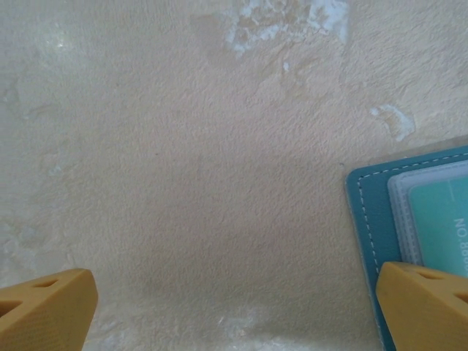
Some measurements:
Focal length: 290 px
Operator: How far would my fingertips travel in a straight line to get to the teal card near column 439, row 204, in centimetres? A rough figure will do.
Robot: approx. 7 centimetres
